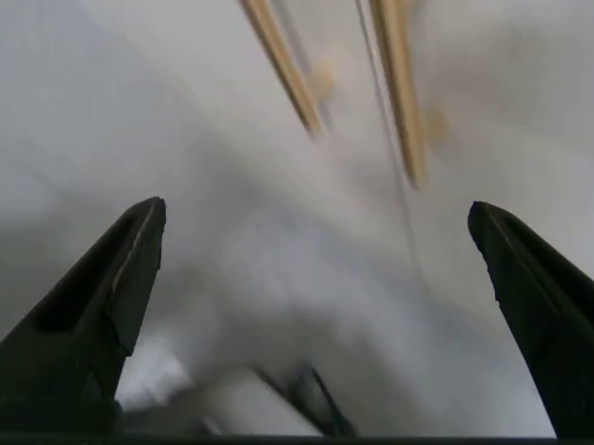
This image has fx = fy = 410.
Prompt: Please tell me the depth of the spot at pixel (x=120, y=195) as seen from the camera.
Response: 66.6 cm.

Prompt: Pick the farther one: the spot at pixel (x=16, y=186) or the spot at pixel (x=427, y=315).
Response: The spot at pixel (x=427, y=315).

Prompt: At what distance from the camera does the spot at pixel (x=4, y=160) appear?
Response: 51.6 cm.

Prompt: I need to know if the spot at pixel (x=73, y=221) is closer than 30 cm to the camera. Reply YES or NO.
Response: NO.

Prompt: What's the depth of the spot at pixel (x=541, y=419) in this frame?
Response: 63.2 cm.

